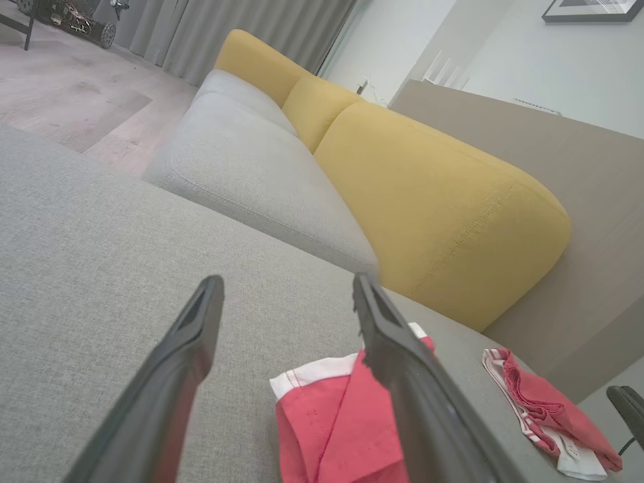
<question>Can you tell how far pixel (490, 151) is from the camera? In centimeters, please.</question>
<answer>Roughly 118 centimetres.</answer>
<question>Can you tell how far pixel (18, 70) is from the camera? In centimeters, please.</question>
<answer>Roughly 130 centimetres.</answer>
<question>Can you tell how far the seats at (433, 200) is from the camera? In centimeters, please.</question>
<answer>Roughly 83 centimetres.</answer>
<question>Can you tell how far pixel (58, 260) is from the camera? In centimeters, please.</question>
<answer>Roughly 23 centimetres.</answer>
<question>Can you tell how far pixel (494, 118) is from the camera? In centimeters, please.</question>
<answer>Roughly 123 centimetres.</answer>
<question>Can you tell how far pixel (68, 155) is from the camera? In centimeters, please.</question>
<answer>Roughly 37 centimetres.</answer>
